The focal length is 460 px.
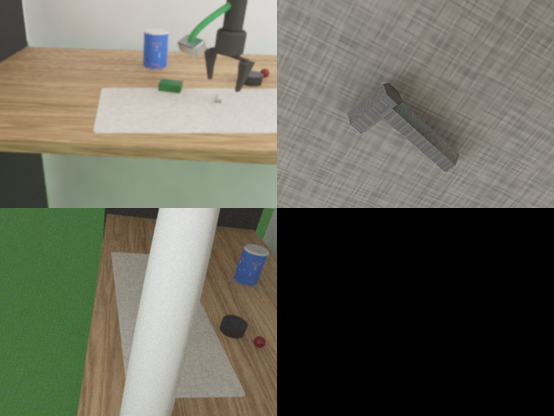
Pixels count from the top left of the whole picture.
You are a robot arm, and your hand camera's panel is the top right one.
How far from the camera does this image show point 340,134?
0.153m

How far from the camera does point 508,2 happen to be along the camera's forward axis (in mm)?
128

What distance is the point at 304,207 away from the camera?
0.169 metres

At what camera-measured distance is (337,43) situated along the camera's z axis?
0.445 feet

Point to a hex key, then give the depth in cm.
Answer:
(404, 122), 14.1 cm

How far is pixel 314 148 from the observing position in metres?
0.156

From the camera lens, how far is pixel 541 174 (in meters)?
0.160

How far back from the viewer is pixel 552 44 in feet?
0.440
